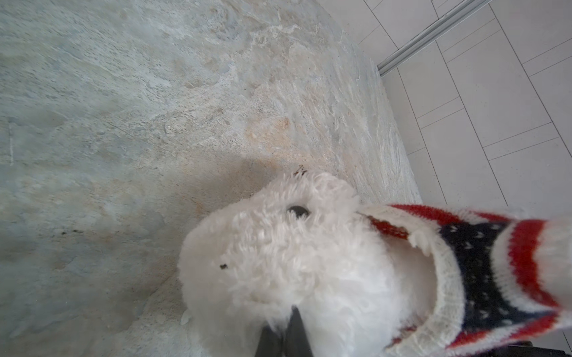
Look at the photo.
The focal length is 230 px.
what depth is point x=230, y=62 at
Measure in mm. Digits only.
273
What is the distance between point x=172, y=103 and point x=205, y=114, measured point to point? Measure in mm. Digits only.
30
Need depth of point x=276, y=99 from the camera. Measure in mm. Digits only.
315
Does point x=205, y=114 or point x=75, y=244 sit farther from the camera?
point x=205, y=114
